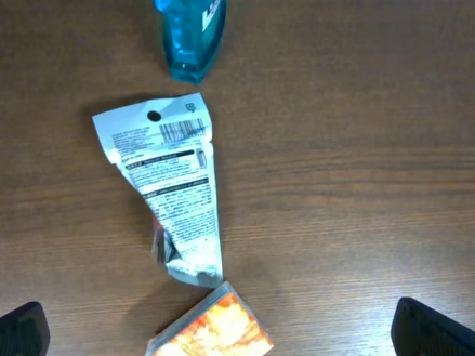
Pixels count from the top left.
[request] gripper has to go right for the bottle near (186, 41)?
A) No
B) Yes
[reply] A
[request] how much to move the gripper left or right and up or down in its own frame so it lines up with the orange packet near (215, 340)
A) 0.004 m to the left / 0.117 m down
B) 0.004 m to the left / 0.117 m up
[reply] A
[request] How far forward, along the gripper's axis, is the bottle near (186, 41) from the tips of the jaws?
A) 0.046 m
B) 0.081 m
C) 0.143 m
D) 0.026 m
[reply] C
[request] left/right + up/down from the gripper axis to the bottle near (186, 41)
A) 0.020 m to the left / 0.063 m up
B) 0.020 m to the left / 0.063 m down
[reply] A
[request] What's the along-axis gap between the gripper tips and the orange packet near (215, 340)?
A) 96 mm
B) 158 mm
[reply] A
